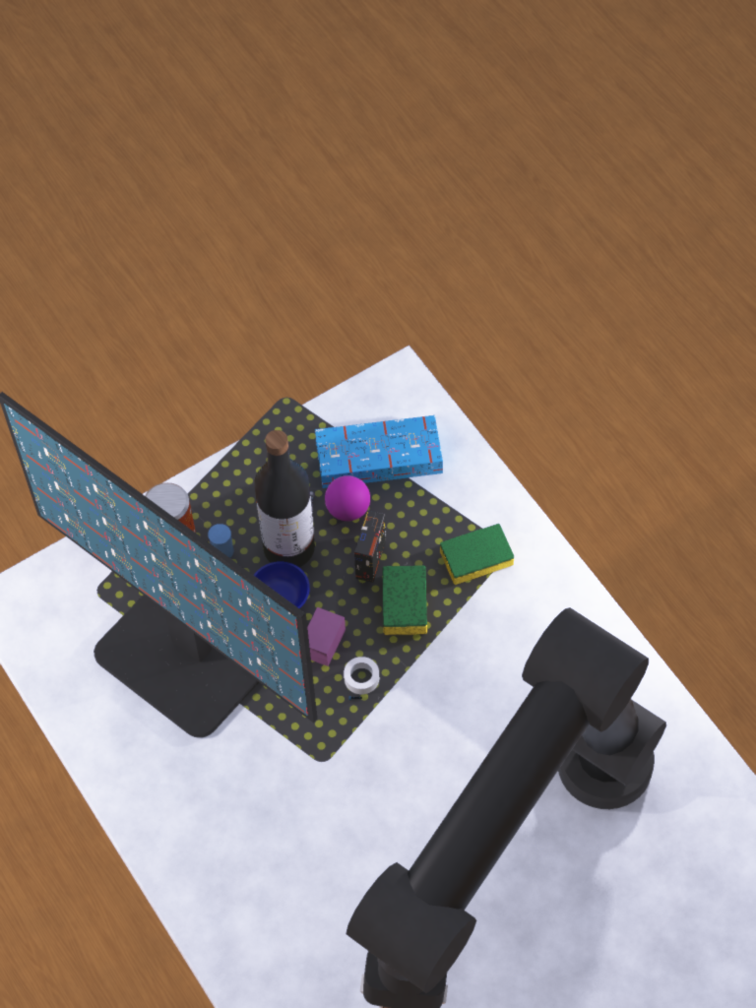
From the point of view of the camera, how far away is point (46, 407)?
4.196m

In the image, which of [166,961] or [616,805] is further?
[166,961]

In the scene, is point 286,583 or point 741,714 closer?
point 286,583

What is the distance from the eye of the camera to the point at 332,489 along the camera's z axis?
294.9cm

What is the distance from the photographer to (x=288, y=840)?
2747 millimetres

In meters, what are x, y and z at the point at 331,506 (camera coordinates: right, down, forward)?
(-0.068, 0.004, 2.950)

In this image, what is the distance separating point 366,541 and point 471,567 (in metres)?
0.160

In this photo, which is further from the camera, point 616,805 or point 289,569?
point 289,569

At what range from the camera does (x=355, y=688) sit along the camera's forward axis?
2.838 metres

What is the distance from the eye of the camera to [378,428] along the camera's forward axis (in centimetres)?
302.5

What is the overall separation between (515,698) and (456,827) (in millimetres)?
613

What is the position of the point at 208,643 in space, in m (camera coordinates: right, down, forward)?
(-0.230, 0.189, 2.740)

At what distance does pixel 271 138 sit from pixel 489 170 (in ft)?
1.632

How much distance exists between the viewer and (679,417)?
415.5 cm

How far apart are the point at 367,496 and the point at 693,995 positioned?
84.2cm

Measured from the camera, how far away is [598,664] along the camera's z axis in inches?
88.88

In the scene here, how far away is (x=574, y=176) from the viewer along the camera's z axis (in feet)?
14.663
